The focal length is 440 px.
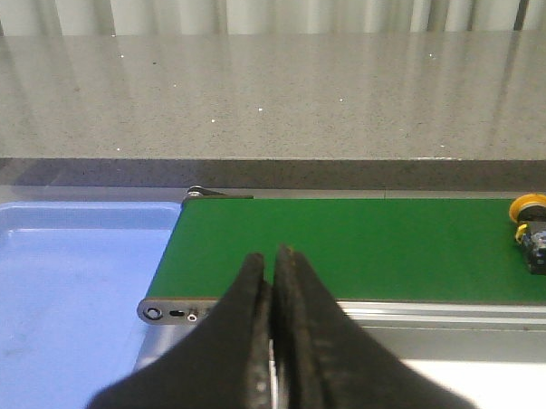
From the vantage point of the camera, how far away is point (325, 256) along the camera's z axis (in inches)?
16.00

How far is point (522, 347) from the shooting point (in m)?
0.403

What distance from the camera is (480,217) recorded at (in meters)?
0.446

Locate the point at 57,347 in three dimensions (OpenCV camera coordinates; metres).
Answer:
(-0.197, 0.131, 0.418)

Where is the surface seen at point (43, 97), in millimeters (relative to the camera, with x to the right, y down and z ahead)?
(-371, -174, 721)

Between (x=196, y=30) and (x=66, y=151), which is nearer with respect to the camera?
(x=66, y=151)

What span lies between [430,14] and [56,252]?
3.148 feet

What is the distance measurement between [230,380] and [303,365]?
1.7cm

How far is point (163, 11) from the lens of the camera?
42.22 inches

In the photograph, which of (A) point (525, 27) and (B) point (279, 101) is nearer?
(B) point (279, 101)

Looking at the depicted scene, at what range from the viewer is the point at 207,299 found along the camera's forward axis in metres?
0.367

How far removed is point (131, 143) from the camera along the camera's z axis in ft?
1.841

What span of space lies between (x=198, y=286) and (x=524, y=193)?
0.388 meters

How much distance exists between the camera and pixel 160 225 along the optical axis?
22.21 inches

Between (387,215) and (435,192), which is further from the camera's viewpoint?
(435,192)

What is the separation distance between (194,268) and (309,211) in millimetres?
135

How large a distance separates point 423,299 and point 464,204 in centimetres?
15.0

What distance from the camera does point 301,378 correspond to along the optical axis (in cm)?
7.7

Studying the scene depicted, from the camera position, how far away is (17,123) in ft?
2.056

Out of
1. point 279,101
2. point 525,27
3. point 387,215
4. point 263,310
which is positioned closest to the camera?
point 263,310

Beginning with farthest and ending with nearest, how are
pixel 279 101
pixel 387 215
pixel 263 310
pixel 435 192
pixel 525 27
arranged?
pixel 525 27
pixel 279 101
pixel 435 192
pixel 387 215
pixel 263 310

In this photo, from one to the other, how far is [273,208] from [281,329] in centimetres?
36.9

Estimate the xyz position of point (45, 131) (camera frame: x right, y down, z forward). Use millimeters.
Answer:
(-306, -99, 602)
